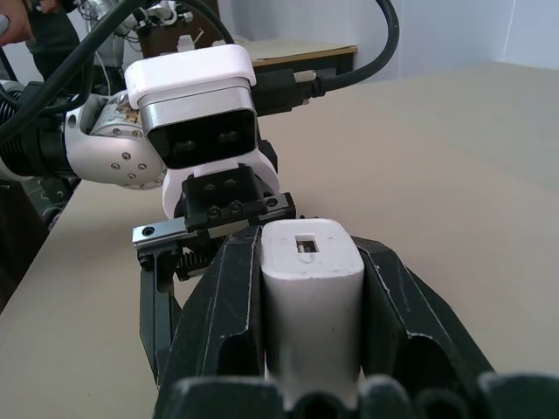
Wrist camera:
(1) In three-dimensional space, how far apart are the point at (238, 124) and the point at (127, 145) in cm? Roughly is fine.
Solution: 12 cm.
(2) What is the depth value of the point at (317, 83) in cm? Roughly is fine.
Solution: 15 cm.
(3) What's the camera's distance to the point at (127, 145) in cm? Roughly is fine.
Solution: 22 cm.
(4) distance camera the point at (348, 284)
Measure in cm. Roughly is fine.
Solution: 7 cm.
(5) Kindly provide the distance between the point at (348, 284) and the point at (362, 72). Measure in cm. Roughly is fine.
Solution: 12 cm.
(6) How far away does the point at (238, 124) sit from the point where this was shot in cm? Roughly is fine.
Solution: 13 cm.
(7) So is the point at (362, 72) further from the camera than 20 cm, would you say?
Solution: No.
